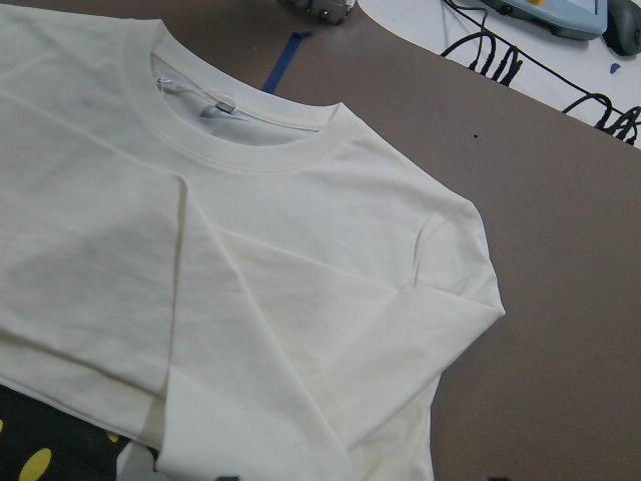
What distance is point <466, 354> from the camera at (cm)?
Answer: 33.9 cm.
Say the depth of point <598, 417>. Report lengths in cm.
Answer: 34.4 cm.
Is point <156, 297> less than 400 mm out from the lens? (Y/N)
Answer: Y.
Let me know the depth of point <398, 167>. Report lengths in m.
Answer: 0.385 m.
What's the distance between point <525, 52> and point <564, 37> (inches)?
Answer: 3.5 in.
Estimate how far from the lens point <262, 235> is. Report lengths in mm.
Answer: 335 mm.
